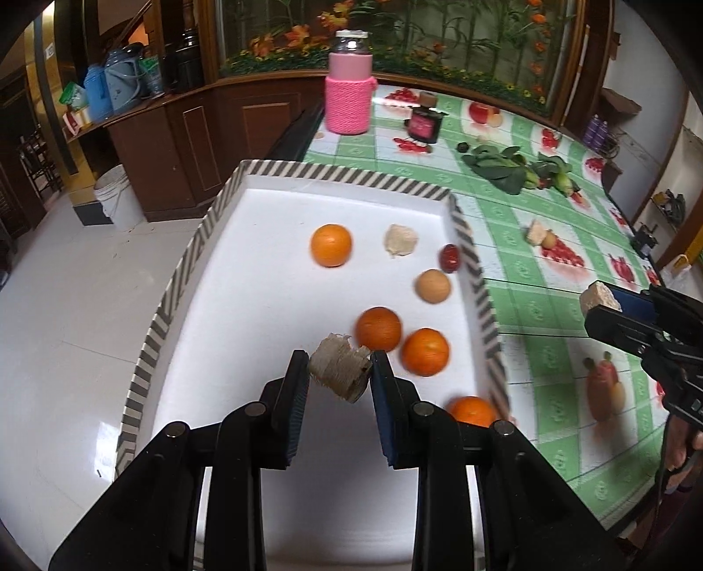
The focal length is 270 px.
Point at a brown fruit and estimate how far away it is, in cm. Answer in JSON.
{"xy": [433, 286], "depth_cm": 19.6}
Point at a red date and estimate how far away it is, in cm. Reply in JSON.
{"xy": [449, 258], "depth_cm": 22.3}
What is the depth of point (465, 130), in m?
0.467
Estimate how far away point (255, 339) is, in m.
0.177
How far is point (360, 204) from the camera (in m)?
0.273
